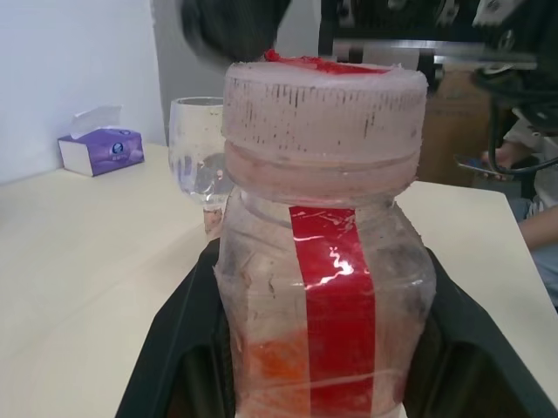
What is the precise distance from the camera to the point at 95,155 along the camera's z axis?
23.82 inches

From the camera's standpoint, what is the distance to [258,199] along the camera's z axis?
0.064 meters

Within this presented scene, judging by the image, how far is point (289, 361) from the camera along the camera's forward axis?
6.1 cm

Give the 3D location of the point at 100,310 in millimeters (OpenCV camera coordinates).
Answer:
(-157, 89, 302)

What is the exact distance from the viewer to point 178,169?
28.1 centimetres

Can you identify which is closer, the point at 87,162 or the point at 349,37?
the point at 349,37

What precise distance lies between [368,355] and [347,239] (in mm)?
21

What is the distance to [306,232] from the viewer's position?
0.060 m

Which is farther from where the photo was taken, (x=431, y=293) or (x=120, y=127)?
(x=120, y=127)

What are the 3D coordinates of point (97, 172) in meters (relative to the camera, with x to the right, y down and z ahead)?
(-0.326, -0.067, 0.615)

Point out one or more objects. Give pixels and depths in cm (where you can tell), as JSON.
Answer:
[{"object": "narrow red label strip", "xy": [339, 305], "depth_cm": 5.7}, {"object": "wine glass", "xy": [199, 157]}]

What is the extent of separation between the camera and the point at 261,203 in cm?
6.3

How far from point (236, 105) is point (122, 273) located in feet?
1.119

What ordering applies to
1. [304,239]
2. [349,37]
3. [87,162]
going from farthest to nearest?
[87,162] > [349,37] > [304,239]

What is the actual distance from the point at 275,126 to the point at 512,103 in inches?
8.18

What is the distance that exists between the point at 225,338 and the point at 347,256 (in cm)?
2.7

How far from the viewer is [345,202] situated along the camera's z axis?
0.061 metres

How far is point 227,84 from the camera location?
2.48 inches
